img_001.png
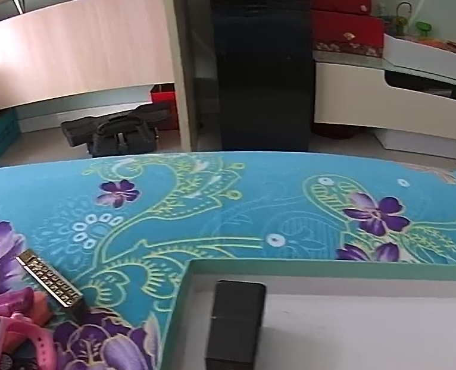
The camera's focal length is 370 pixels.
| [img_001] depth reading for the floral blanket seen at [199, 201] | 33 centimeters |
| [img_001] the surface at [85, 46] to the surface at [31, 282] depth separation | 103 centimeters |
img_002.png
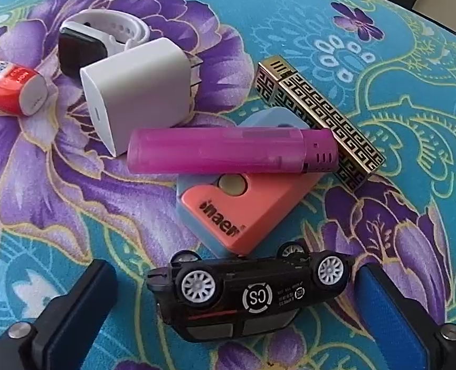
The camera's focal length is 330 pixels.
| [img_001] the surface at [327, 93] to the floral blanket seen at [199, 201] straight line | 106 centimeters |
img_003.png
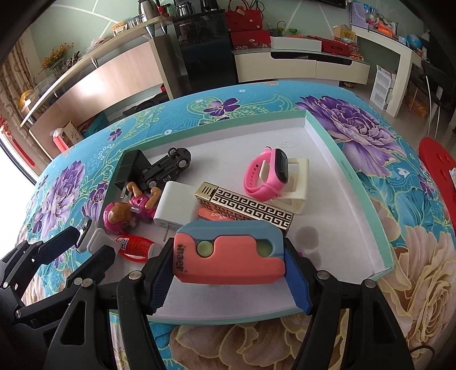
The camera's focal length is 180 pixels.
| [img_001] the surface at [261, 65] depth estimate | 119 centimeters |
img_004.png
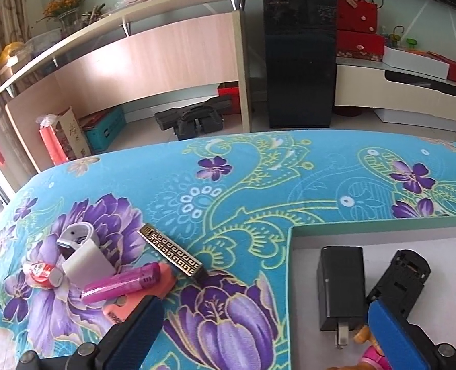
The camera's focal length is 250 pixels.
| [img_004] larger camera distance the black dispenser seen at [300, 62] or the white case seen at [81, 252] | The black dispenser |
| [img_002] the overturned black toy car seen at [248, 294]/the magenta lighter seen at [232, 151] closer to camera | The overturned black toy car |
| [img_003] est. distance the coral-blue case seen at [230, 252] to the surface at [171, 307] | 10 centimeters |
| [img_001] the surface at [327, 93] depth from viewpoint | 125 centimeters |
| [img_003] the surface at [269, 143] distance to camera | 23 centimeters |
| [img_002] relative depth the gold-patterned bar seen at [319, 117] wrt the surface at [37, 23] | -3 centimeters |
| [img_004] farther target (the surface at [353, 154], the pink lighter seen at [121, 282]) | The surface at [353, 154] |
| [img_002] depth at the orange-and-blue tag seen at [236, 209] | 12 centimeters |
